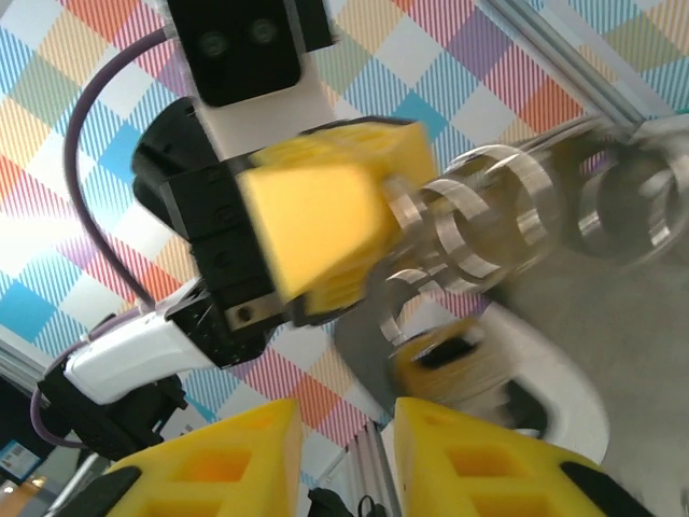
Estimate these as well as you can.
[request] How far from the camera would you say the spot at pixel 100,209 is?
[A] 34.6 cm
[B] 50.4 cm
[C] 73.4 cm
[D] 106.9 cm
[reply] C
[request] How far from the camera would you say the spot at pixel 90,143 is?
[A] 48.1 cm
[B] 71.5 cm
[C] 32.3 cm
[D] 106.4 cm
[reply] B
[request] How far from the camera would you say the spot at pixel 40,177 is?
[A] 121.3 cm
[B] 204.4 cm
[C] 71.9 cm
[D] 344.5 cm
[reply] C
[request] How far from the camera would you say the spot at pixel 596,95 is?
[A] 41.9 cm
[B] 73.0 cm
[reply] B
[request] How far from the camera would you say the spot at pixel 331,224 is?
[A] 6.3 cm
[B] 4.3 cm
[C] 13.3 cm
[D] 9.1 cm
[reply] D
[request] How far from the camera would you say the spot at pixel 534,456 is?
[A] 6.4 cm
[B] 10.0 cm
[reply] A
